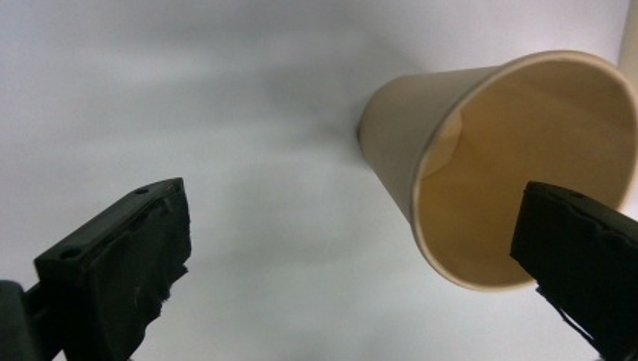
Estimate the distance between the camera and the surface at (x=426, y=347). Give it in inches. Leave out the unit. 8.9
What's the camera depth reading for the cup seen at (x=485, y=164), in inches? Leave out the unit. 6.0
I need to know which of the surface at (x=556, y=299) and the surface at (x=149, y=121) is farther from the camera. surface at (x=149, y=121)
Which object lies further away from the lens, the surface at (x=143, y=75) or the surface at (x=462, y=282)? surface at (x=143, y=75)
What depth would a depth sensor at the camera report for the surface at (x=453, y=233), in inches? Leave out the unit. 5.0
